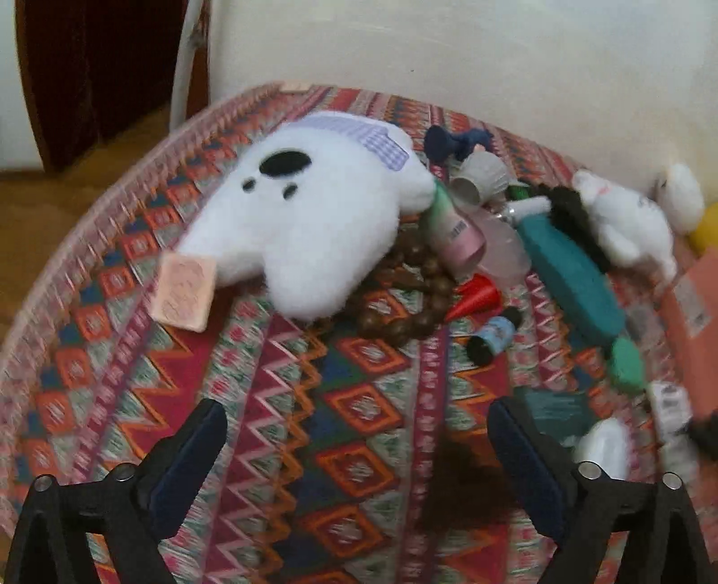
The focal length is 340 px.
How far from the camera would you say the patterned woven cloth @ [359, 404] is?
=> 7.9 in.
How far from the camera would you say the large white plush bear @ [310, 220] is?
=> 7.0 in.
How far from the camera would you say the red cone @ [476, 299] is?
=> 10.0 in.
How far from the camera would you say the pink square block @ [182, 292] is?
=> 7.0 in.
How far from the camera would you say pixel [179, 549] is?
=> 4.9 in.
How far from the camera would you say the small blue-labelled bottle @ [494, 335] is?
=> 9.1 in.
